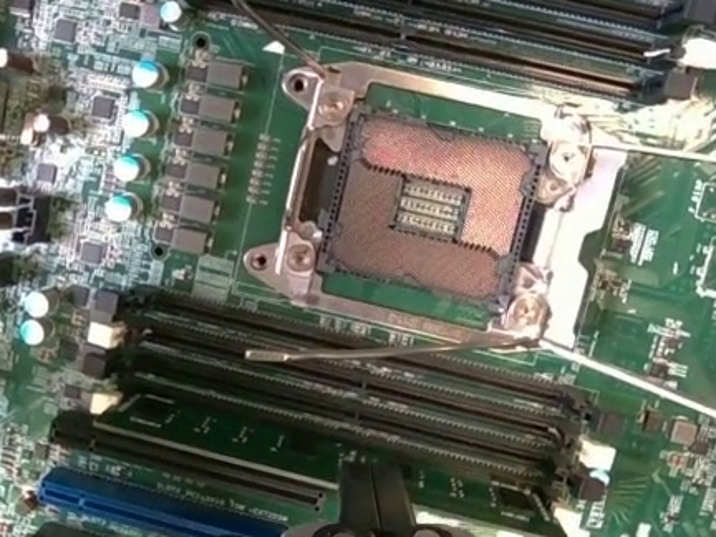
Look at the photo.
Q: Could you tell me the width of the bare processor socket?
A: 5.7 centimeters
